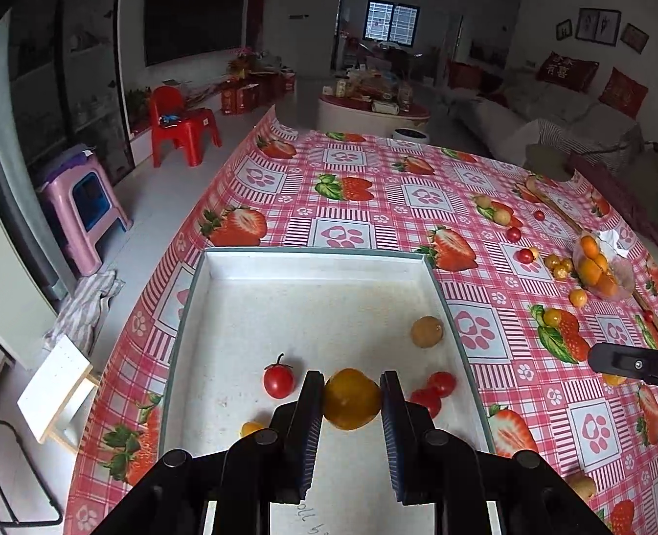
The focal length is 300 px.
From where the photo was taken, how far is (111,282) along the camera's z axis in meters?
0.998

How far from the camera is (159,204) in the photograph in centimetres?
141.1

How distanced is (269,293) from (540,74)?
3.451m

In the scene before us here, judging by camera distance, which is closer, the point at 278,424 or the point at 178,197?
the point at 278,424

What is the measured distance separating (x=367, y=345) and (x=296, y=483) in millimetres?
185

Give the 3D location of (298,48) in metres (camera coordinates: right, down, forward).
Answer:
(-0.542, -3.407, 3.772)

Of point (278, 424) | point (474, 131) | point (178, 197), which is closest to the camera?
point (278, 424)

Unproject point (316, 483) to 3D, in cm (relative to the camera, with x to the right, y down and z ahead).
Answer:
(-1.0, 13.5, 15.5)

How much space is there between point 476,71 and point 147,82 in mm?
3473

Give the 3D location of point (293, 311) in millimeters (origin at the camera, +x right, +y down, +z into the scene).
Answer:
(-31, 37, 256)

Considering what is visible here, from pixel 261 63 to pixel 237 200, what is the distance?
3796mm

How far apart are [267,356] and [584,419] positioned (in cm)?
30.5

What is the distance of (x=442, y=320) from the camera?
23.8 centimetres

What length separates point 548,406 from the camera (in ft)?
0.655

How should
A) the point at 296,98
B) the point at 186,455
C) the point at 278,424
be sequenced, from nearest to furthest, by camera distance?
the point at 186,455, the point at 278,424, the point at 296,98

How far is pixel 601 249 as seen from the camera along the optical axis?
0.354 m

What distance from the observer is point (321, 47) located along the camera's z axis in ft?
13.430

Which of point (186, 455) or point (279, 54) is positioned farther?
point (279, 54)

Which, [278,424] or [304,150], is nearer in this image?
[278,424]

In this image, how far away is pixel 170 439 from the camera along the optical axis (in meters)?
0.151

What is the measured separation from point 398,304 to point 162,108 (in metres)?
2.082

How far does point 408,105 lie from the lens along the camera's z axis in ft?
5.599

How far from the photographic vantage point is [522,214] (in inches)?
17.72
